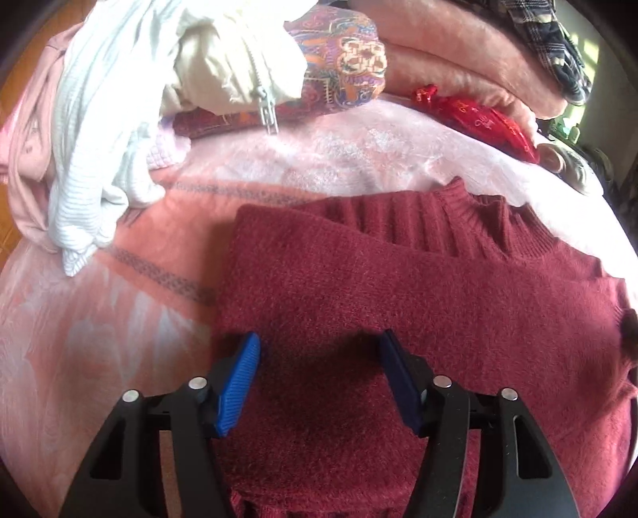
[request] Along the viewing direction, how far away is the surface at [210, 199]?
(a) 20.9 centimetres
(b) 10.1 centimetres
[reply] a
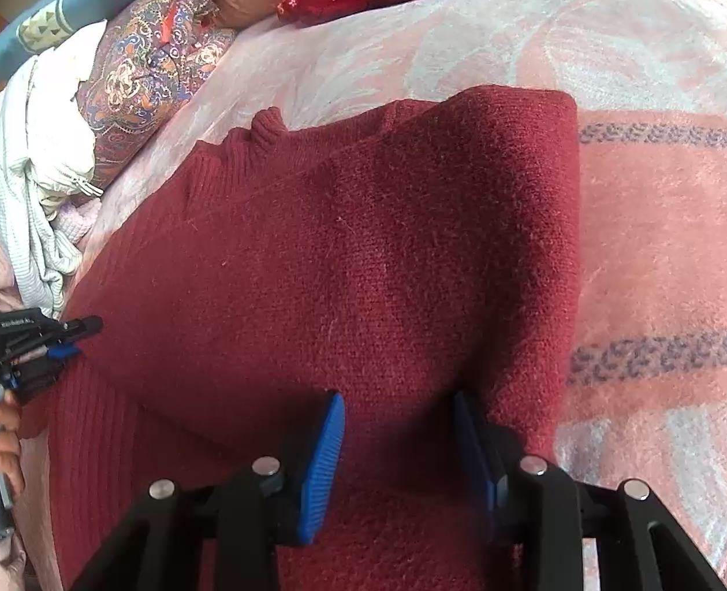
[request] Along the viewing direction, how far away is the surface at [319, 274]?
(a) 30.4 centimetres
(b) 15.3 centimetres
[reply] b
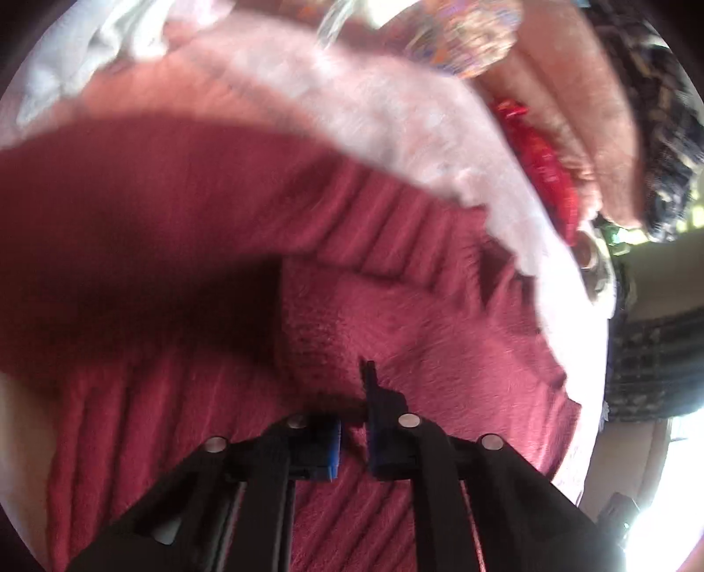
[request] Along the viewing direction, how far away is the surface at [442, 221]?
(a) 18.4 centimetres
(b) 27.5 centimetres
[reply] a
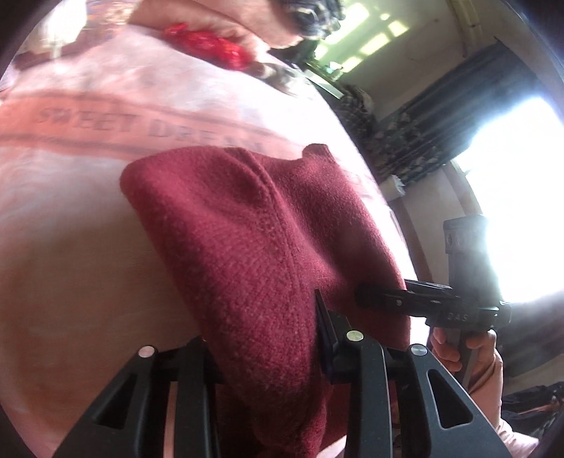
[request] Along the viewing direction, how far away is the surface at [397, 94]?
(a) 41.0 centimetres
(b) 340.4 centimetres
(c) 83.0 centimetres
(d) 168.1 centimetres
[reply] d
